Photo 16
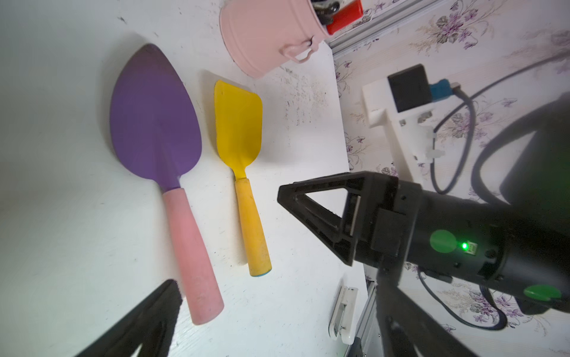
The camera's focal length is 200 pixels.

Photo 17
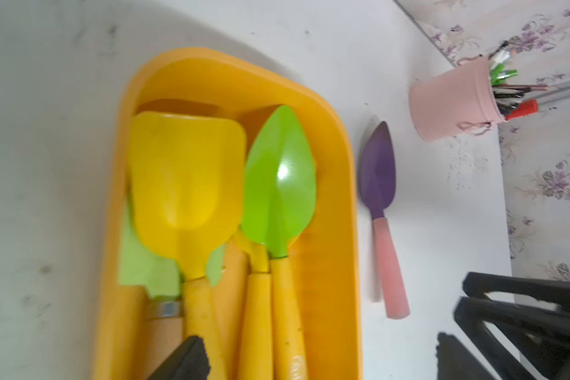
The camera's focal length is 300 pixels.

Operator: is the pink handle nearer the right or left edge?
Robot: right
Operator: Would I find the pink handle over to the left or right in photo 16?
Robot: left
